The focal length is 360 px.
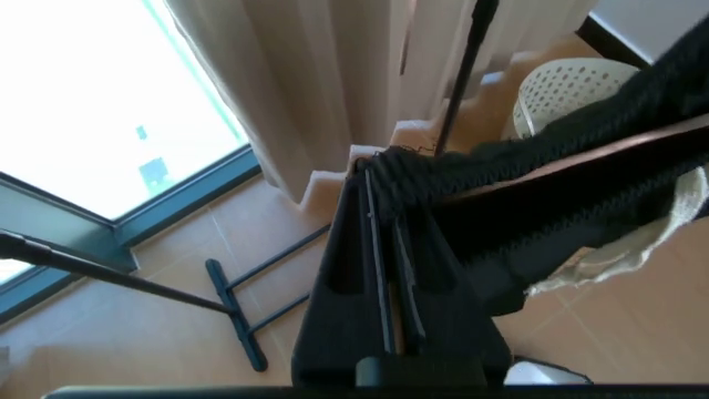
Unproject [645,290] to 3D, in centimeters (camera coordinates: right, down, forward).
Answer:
(89.1, 27.8, 108.8)

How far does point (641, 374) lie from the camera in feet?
3.31

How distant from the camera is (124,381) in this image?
1100 millimetres

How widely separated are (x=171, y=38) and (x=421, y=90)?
734 mm

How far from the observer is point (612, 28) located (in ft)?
4.33

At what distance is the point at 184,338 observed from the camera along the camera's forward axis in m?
1.13

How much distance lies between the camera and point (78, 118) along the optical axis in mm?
865

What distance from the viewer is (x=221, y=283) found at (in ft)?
3.79

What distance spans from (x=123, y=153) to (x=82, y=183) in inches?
5.86

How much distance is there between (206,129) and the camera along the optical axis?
114.3 cm

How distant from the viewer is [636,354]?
1027 mm

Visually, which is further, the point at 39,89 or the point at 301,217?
the point at 301,217

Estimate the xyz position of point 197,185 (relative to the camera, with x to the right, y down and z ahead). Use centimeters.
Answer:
(-54.8, -5.1, 127.4)

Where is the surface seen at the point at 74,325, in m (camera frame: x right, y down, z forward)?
(-0.910, 0.411, 1.168)

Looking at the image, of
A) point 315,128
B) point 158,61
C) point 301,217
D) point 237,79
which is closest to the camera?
point 237,79

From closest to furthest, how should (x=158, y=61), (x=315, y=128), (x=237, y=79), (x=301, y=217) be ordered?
(x=237, y=79) < (x=158, y=61) < (x=315, y=128) < (x=301, y=217)

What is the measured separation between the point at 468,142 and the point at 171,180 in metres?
1.06

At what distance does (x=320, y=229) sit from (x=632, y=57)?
1.23 meters

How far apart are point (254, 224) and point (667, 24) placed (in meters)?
1.46

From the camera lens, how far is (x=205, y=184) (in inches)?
50.16

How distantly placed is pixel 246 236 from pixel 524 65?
49.51 inches
